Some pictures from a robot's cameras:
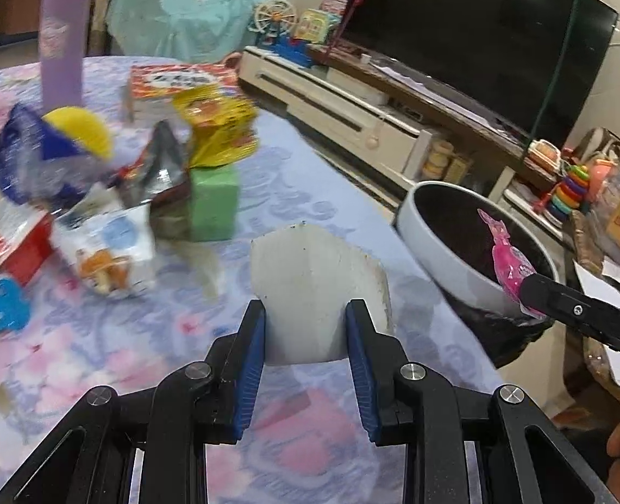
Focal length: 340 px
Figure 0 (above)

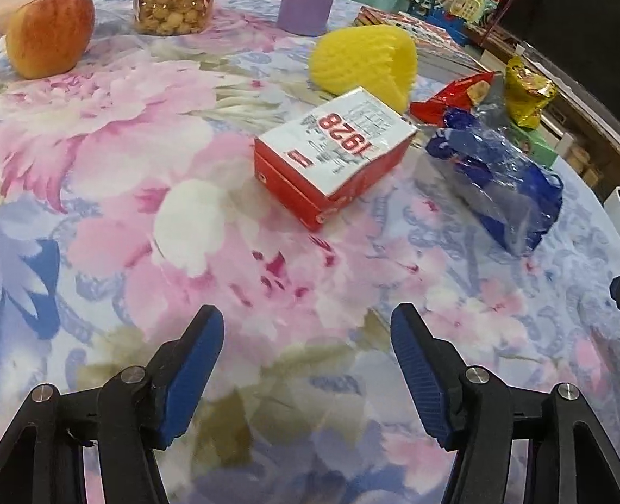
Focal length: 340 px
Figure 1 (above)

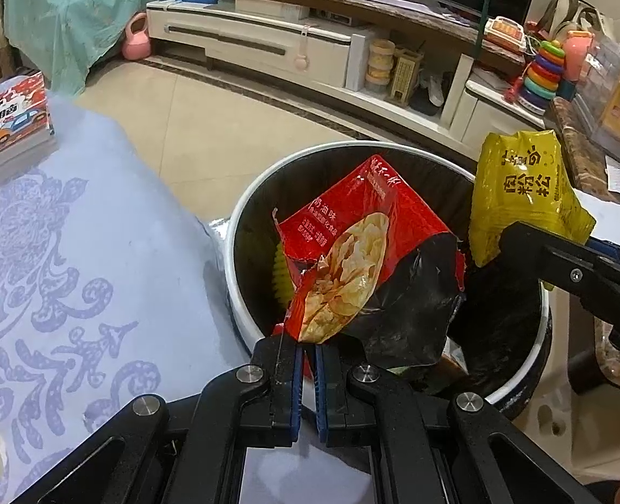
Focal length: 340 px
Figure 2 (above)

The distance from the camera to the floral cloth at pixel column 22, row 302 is 6.2 inches.
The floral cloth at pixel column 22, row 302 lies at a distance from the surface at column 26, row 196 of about 4.4 inches.
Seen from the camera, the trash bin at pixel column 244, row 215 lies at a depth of 7.5 inches.
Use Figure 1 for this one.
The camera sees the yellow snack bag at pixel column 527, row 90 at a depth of 7.9 inches.
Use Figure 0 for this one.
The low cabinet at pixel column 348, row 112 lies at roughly 54.0 inches from the camera.
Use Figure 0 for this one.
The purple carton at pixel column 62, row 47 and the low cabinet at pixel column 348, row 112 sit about 49.9 inches from each other.
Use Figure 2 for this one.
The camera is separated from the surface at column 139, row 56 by 54.7 inches.
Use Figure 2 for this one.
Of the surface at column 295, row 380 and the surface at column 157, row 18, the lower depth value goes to the surface at column 295, row 380.
